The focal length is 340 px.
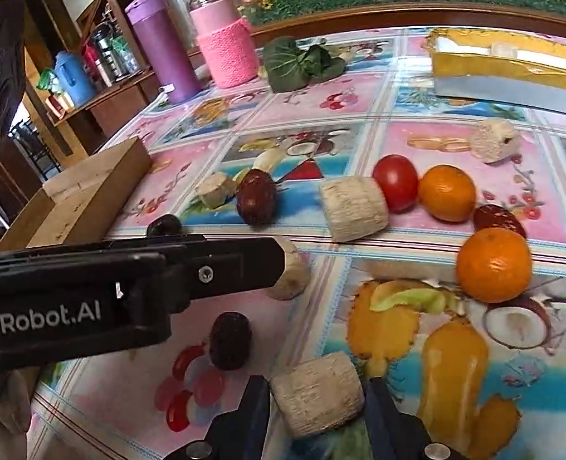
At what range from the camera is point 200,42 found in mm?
469

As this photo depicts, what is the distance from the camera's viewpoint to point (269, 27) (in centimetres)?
122.0

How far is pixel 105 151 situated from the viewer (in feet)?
1.227

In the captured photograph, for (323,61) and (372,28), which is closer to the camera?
(323,61)

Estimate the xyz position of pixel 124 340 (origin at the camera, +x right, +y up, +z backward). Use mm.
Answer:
(-33, -21, -63)

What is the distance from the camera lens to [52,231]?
355 mm

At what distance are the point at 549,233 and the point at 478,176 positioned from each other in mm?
63

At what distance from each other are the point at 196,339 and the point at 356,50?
0.486 metres

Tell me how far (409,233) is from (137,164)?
0.973 feet

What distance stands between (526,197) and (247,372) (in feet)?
0.625

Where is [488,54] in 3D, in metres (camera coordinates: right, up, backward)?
(0.255, 0.247, -0.348)

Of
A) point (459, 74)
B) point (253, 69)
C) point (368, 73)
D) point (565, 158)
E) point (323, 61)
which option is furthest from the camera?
point (253, 69)

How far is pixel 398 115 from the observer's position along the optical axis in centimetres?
28.1

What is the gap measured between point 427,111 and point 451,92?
1.65 inches

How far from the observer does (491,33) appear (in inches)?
13.74

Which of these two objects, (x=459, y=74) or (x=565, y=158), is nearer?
(x=565, y=158)

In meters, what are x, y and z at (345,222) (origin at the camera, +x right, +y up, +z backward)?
(0.031, 0.004, -0.172)

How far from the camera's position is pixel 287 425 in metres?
0.108

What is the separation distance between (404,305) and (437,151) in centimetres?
13.6

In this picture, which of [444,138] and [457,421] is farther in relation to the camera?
[444,138]

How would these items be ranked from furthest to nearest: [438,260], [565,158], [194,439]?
1. [565,158]
2. [438,260]
3. [194,439]

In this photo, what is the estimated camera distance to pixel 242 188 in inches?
8.60

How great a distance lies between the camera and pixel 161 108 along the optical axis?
58.0 centimetres
